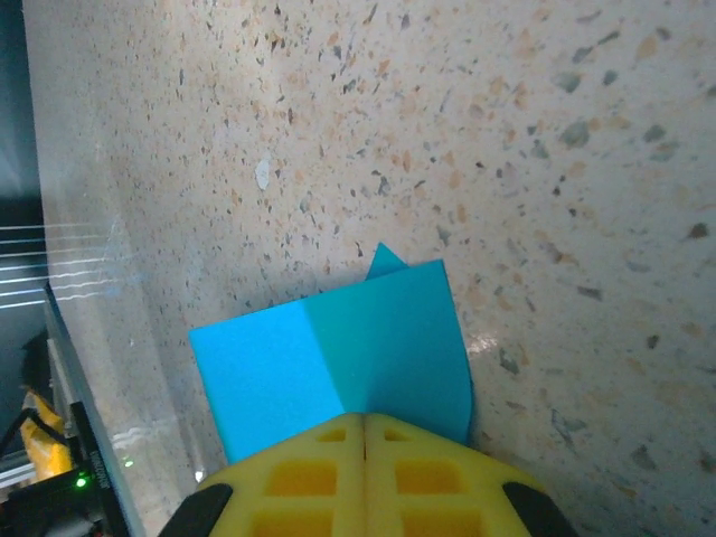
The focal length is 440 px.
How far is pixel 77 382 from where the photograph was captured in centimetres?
45.4

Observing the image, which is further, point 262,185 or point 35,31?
point 35,31

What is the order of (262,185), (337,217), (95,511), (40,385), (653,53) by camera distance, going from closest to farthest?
(653,53) < (337,217) < (262,185) < (95,511) < (40,385)

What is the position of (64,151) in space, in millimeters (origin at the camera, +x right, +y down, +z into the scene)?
(-236, -97, 346)

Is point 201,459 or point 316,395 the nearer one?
point 316,395

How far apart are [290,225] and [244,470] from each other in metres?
0.062

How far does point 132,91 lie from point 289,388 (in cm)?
16.6

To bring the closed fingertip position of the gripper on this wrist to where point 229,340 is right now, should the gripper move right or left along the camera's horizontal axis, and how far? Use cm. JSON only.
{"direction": "left", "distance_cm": 3.5}

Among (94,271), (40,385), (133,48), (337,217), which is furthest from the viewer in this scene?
(40,385)

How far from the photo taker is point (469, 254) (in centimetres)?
7.3

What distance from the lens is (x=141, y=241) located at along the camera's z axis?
0.216m

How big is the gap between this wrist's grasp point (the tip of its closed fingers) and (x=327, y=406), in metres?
0.012

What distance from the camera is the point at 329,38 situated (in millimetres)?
93

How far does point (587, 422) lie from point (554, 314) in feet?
0.052

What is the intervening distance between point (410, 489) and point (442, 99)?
66 mm

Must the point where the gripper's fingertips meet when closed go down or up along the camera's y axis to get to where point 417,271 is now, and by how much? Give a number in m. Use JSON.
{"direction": "up", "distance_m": 0.035}

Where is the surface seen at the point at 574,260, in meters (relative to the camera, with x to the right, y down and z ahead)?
(0.030, -0.002, 0.060)

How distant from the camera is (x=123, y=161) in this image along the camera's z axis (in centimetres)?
22.1

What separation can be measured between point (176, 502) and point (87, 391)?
0.239m

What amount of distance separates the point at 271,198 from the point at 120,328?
0.681 ft

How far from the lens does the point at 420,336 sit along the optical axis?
82 mm

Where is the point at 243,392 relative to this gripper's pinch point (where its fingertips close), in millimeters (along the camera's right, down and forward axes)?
(-31, -4, 19)

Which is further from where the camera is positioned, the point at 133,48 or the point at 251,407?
the point at 133,48

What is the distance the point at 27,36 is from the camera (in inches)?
16.08

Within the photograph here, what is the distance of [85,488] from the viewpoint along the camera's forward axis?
1.231 feet

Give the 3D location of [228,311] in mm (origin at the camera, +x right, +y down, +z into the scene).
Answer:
(-44, 13, 148)

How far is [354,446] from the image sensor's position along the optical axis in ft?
0.246
